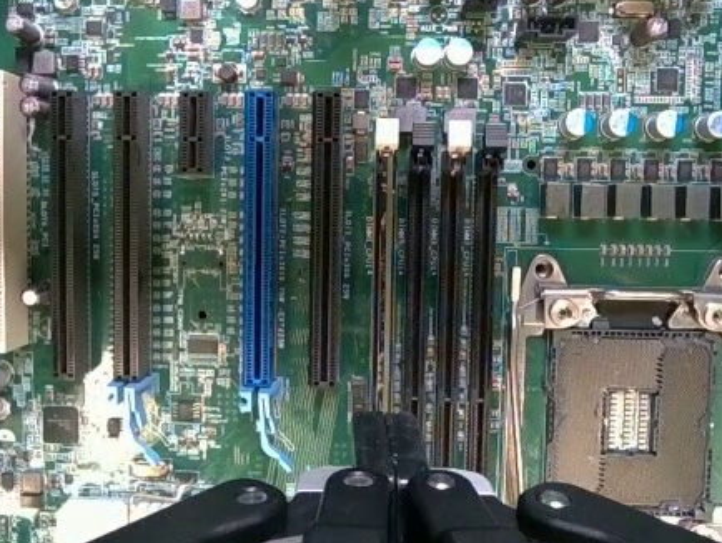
By my estimate, the ram seen at <386, 272> is 8 in from the camera.
In this photo, of the spot at pixel <418, 477> and the spot at pixel <160, 250>, the one closer to the camera is the spot at pixel <418, 477>.
The depth of the spot at pixel <137, 155> is 8 in.
In the real scene, the ram seen at <386, 272> and the empty CPU socket seen at <631, 413> are separated by 3 in, point to point.
The empty CPU socket seen at <631, 413> appears at a camera distance of 8 in.
